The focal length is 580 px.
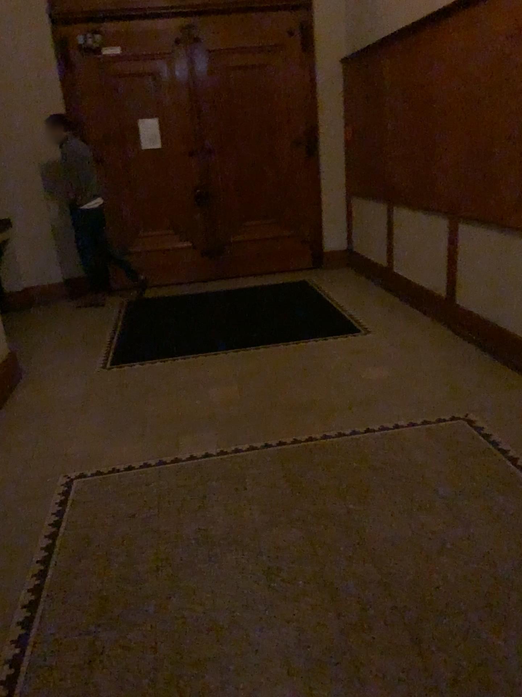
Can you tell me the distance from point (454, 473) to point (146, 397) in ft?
6.48

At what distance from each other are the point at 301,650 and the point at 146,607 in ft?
1.87

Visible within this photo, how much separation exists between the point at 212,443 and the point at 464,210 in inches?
94.2

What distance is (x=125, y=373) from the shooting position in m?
4.15

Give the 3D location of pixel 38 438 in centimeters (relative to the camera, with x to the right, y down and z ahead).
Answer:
(-127, 56, 330)

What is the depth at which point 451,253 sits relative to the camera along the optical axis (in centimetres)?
427

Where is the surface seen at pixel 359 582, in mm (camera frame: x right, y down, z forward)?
(349, 852, 2031)

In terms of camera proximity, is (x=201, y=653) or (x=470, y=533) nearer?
(x=201, y=653)

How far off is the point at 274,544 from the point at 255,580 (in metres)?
0.20

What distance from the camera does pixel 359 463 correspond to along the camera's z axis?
2.77 metres

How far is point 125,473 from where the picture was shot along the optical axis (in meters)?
2.86

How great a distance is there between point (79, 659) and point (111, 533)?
2.02ft

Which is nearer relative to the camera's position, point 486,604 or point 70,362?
point 486,604

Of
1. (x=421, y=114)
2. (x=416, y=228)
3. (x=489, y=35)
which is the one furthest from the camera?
(x=416, y=228)

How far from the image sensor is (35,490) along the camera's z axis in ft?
9.12

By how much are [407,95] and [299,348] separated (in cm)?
225

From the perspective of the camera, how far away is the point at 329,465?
9.10 feet

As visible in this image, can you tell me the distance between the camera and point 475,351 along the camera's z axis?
13.1 feet

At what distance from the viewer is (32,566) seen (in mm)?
2252

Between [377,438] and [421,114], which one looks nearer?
[377,438]

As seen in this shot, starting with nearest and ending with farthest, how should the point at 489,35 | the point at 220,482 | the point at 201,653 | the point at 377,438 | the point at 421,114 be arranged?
the point at 201,653
the point at 220,482
the point at 377,438
the point at 489,35
the point at 421,114

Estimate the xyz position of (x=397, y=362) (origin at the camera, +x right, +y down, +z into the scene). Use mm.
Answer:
(937, 145, 3932)

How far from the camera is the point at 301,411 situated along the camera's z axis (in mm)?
3355
